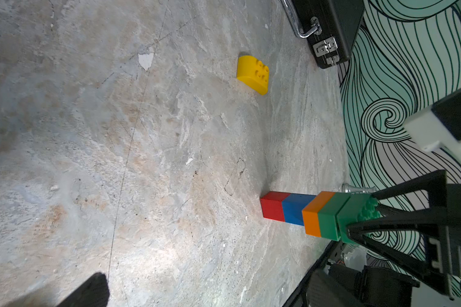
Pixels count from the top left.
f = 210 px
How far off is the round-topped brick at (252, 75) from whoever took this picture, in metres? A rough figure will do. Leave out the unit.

0.30

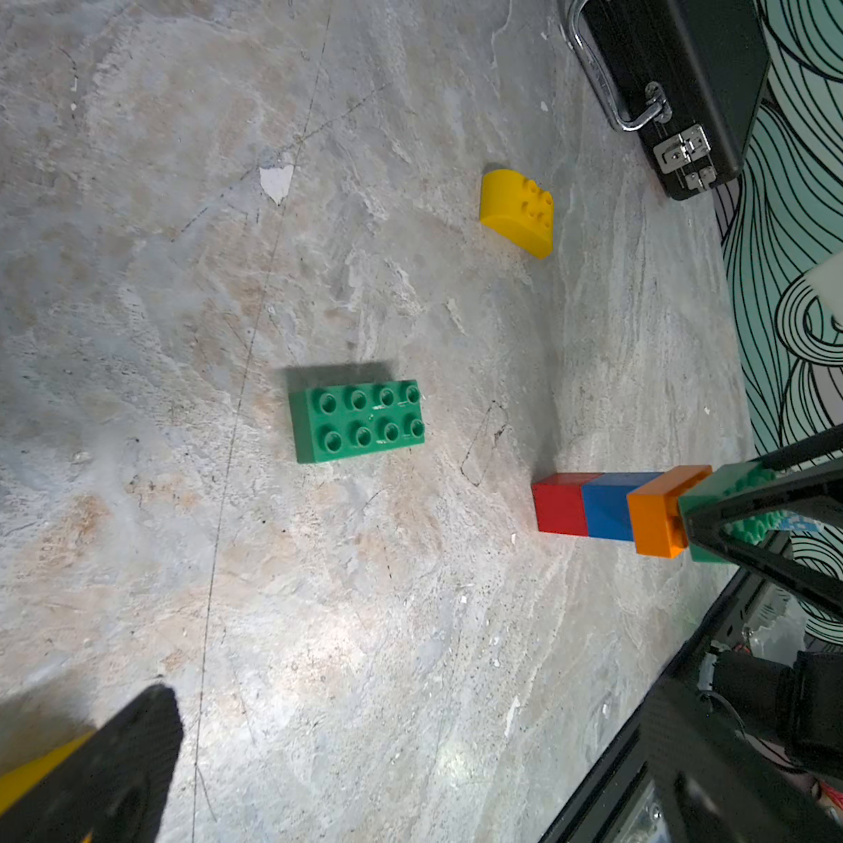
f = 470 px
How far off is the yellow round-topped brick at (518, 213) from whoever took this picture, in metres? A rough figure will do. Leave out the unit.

0.31

